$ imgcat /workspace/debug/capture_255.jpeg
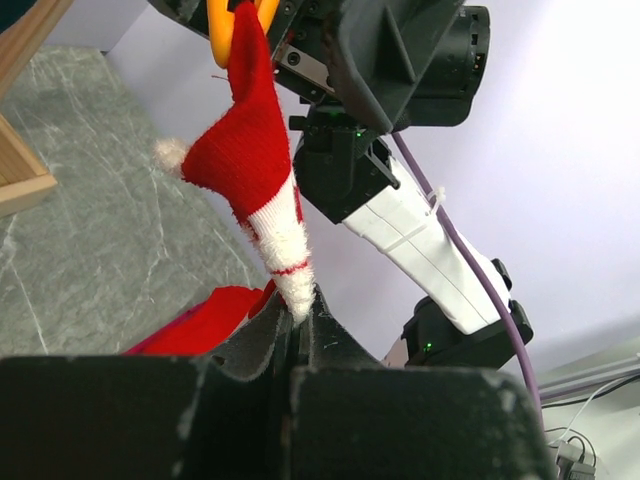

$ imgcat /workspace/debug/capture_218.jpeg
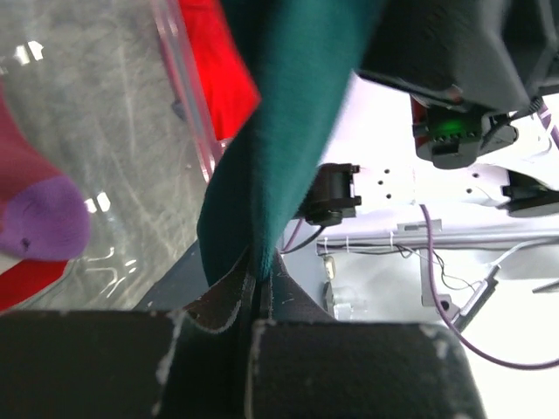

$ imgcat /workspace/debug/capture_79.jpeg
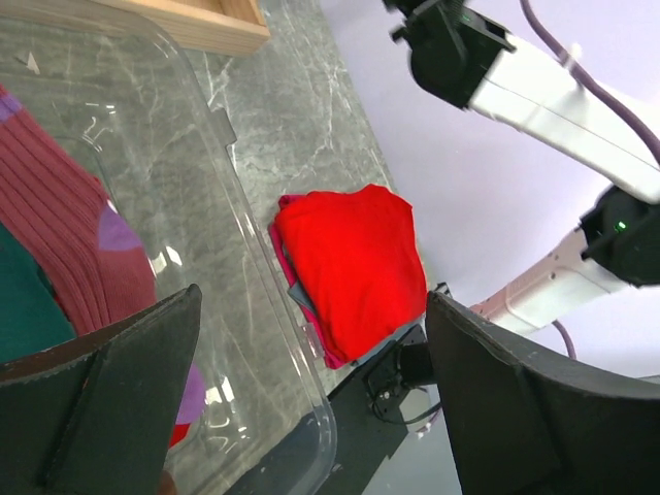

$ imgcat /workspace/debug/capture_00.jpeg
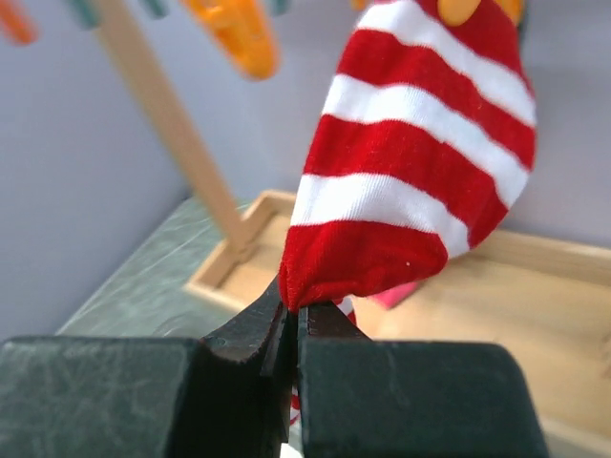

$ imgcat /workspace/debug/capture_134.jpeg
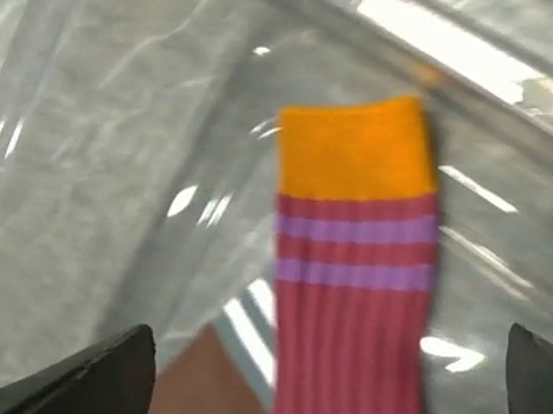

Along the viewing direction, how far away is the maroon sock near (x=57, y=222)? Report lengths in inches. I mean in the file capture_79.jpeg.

10.8 inches.

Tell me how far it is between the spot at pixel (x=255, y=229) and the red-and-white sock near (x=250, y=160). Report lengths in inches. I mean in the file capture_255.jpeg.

0.7 inches.

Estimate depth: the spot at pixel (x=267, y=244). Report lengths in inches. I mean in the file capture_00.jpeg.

26.4 inches.

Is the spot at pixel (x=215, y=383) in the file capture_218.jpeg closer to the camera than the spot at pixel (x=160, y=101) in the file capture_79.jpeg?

Yes.

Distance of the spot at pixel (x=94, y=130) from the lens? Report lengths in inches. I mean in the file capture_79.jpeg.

14.6 inches.

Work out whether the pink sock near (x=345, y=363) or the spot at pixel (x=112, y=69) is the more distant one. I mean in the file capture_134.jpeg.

The spot at pixel (x=112, y=69).

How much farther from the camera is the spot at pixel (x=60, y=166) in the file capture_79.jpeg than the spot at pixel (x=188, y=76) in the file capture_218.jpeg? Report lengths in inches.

1.7 inches.

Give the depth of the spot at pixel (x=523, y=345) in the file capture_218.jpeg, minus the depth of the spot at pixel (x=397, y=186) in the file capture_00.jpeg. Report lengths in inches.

30.9 inches.

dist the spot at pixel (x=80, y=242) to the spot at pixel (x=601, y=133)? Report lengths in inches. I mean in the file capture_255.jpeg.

31.0 inches.

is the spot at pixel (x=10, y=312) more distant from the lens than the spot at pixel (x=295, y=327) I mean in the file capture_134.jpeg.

Yes.

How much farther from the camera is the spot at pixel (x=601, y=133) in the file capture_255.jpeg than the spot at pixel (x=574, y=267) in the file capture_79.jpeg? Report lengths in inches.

8.0 inches.

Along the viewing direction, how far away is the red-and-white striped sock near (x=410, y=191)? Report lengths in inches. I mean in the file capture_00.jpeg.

4.8 inches.

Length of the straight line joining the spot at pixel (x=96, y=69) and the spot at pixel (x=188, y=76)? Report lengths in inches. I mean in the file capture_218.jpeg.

3.7 inches.

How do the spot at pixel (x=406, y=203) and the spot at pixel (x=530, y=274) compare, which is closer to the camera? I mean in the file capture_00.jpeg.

The spot at pixel (x=406, y=203).

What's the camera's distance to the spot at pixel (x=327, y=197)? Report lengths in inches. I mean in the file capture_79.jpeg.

21.8 inches.

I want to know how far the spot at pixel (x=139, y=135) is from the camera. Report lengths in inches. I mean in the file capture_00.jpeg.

30.5 inches.

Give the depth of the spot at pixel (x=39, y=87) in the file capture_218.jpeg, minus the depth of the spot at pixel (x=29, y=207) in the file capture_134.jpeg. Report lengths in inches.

-7.3 inches.

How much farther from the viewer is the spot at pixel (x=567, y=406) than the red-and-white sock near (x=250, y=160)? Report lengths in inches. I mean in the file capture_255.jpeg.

26.6 inches.

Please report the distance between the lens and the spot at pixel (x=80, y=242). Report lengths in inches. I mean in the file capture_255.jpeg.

20.4 inches.

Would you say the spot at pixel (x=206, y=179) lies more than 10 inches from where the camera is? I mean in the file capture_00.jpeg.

Yes.

